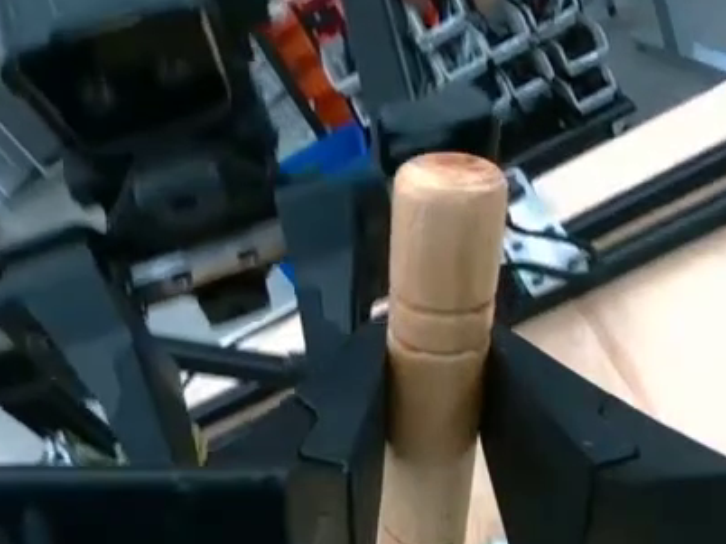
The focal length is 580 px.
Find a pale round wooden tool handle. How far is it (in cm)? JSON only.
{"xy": [448, 203], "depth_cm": 7.9}
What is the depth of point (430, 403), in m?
0.09
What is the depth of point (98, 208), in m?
0.17
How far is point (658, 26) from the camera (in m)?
2.48
